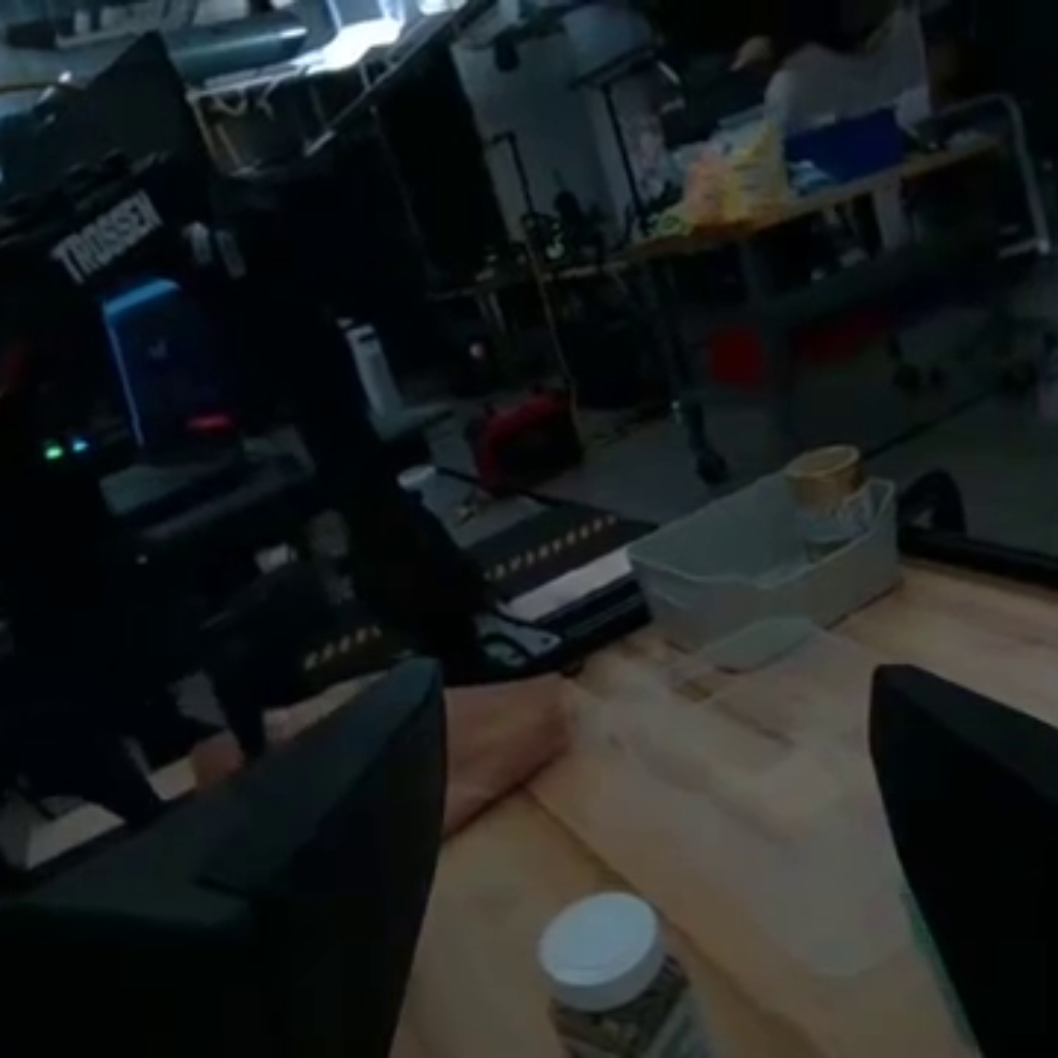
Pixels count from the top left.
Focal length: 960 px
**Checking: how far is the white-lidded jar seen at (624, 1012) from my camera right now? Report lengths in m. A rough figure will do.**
0.34 m.

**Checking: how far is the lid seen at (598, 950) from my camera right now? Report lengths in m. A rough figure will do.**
0.35 m.

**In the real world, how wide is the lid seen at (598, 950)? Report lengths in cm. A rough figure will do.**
4 cm.

